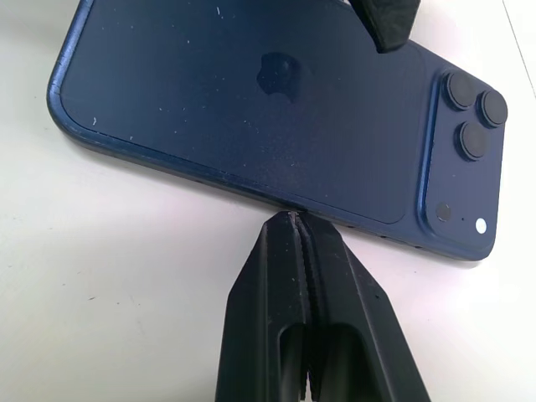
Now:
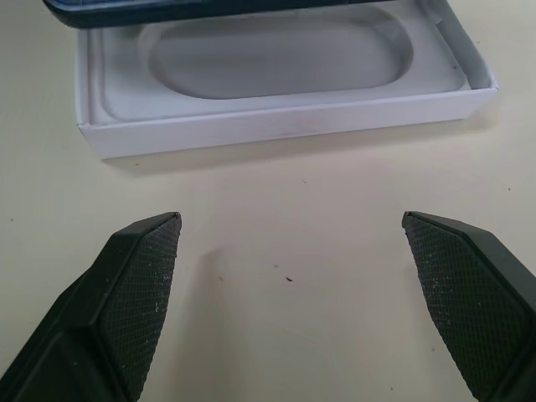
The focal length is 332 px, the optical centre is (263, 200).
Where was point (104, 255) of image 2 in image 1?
on the gripper
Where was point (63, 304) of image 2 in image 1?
on the gripper
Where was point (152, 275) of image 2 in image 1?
on the gripper
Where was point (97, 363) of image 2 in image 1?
on the gripper
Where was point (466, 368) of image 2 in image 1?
on the gripper
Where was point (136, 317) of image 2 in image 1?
on the gripper
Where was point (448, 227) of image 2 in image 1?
on the gripper
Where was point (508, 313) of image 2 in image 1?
on the gripper
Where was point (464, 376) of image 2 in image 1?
on the gripper
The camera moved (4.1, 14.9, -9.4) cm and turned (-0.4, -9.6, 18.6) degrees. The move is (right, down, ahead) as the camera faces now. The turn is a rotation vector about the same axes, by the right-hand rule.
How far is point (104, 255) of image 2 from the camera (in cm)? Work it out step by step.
Match in image 1: it moves with the camera, so can't triangulate
Depth ≈ 6.7 cm
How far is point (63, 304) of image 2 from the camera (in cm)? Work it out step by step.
Match in image 1: it moves with the camera, so can't triangulate
Depth ≈ 5.8 cm
